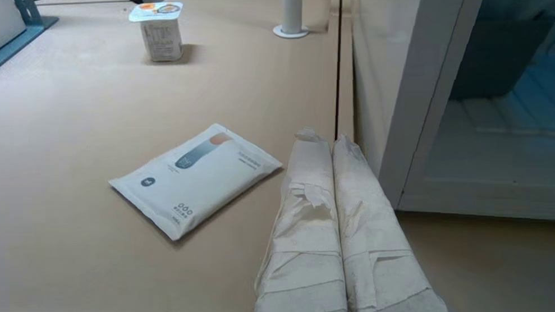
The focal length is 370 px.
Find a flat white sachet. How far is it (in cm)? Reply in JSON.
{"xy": [196, 177], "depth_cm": 32.8}
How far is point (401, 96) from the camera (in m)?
0.223
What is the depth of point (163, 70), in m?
0.485
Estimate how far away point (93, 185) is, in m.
0.327
